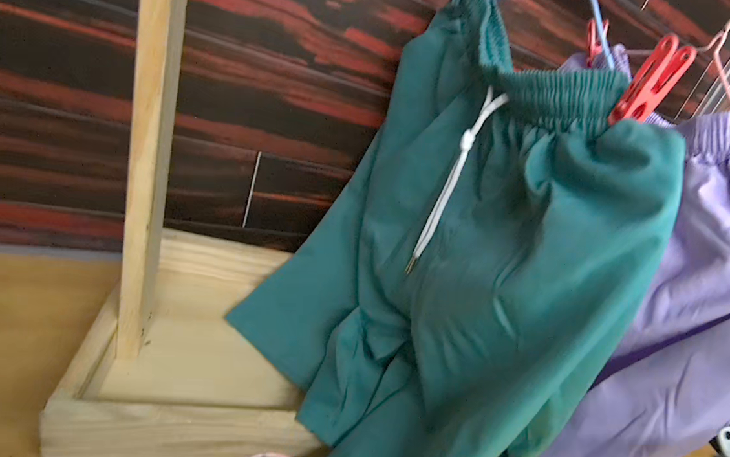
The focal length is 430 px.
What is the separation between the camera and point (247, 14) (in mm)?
487

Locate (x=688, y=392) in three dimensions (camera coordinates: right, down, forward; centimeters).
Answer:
(25.8, 12.5, 29.7)

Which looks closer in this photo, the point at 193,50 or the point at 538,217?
the point at 538,217

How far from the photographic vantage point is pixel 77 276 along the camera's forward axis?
0.559m

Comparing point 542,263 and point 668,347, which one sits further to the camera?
point 668,347

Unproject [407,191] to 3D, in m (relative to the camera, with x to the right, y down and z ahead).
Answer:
(0.047, -0.034, 0.447)

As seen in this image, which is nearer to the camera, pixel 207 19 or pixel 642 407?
pixel 642 407

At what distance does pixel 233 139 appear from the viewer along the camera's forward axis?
561mm

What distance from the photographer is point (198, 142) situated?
0.557 metres

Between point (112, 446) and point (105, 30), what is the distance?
342 mm

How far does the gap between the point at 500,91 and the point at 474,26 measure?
4.55 inches

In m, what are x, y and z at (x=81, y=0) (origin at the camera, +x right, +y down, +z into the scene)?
(-0.238, -0.188, 0.462)

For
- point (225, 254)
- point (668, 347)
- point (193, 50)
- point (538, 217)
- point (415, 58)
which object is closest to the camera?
point (538, 217)

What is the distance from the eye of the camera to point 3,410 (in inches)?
17.09

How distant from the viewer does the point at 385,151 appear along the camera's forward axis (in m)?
0.496

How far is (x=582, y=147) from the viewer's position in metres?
0.248

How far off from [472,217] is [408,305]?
0.338 feet

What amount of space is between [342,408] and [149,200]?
0.231 metres

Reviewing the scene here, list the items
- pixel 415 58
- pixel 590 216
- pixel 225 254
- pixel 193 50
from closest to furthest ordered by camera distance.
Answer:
pixel 590 216
pixel 415 58
pixel 193 50
pixel 225 254

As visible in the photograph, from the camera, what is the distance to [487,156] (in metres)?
0.356

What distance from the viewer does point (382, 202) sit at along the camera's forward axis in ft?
1.577

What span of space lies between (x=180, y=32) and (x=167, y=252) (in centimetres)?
28.2

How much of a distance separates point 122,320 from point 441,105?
13.69 inches
